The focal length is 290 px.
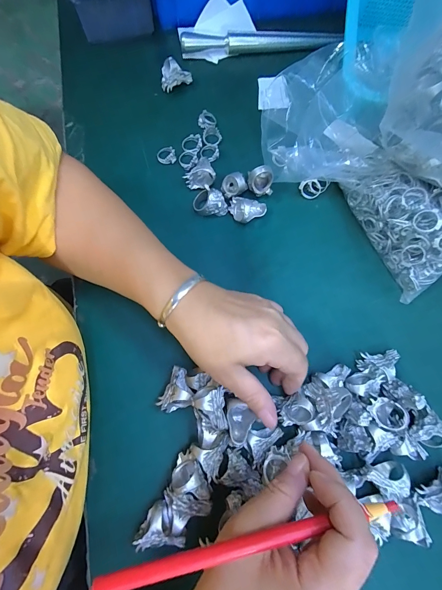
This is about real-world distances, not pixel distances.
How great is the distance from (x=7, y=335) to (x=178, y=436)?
6.43 inches

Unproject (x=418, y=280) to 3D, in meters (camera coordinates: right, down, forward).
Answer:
(0.197, -0.015, 0.288)

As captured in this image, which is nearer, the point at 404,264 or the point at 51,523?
the point at 51,523

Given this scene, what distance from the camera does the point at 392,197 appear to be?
275 millimetres

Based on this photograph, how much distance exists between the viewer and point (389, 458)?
257 millimetres

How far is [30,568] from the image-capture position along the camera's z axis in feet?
0.54

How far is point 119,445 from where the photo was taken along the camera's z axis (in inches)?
10.12

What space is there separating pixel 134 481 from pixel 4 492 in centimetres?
11.3

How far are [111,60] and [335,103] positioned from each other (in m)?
0.30

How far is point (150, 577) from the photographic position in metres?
0.15

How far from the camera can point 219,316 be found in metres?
0.21

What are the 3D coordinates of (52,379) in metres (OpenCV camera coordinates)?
(-0.114, 0.057, 0.196)

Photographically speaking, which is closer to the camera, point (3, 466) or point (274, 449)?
point (3, 466)

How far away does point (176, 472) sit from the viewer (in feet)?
0.79

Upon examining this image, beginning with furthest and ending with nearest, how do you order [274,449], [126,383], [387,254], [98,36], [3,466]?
[98,36] → [387,254] → [126,383] → [274,449] → [3,466]

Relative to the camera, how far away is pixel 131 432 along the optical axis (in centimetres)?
26.1

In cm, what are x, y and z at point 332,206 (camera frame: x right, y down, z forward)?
(12.8, -10.1, 33.2)

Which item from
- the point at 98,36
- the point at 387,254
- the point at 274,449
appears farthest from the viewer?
the point at 98,36

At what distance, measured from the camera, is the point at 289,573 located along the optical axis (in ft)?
0.49

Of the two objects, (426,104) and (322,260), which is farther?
(322,260)

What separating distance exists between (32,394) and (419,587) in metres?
0.34

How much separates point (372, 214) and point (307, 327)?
5.29 inches

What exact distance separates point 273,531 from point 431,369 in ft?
0.75
